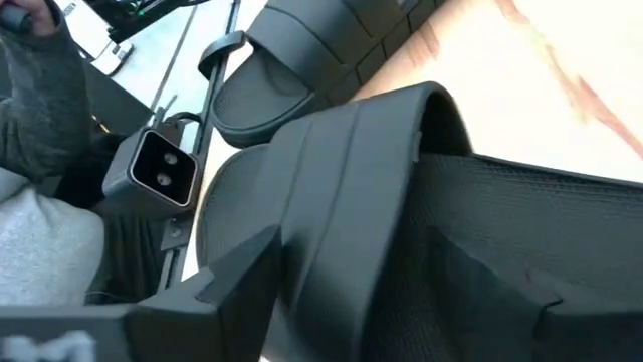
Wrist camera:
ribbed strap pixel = (372, 171)
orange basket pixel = no orange basket in this image
